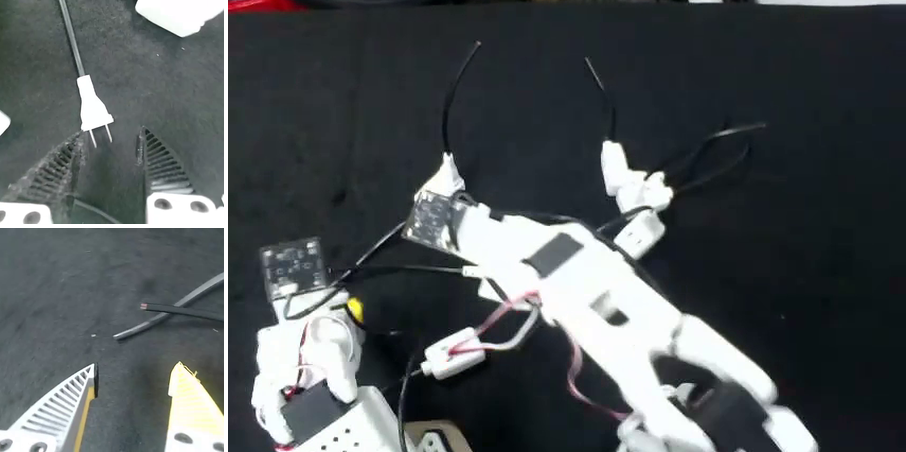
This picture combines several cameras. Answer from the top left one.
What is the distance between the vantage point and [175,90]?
18.6 centimetres

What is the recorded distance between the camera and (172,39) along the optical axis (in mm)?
181

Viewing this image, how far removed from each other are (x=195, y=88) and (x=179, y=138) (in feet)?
0.152

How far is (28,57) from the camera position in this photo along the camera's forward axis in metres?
0.155

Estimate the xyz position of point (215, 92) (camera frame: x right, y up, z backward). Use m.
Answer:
(0.094, 0.018, -0.196)

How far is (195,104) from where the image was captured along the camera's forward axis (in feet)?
0.630

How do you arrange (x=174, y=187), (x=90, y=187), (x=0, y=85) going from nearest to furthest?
(x=174, y=187) → (x=0, y=85) → (x=90, y=187)

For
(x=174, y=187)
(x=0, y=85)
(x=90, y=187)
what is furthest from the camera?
(x=90, y=187)

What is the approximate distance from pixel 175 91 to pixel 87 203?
12.1cm

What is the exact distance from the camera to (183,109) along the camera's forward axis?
0.623 feet

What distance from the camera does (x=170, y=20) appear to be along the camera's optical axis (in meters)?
0.162

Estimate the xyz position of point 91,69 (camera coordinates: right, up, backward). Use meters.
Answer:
(-0.016, 0.034, -0.167)

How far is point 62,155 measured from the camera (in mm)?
105

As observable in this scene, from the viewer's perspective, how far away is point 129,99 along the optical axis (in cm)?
17.7

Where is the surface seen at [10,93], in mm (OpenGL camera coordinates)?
(-75, 14, -155)

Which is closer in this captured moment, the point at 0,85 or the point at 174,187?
the point at 174,187

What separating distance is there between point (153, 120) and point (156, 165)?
0.089 meters

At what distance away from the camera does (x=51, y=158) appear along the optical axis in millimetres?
102

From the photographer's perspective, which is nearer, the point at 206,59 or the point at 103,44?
the point at 103,44

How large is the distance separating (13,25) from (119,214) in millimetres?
174

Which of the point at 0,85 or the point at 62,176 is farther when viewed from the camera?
the point at 0,85

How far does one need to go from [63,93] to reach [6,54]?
4.9 centimetres

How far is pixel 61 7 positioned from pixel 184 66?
0.111 m
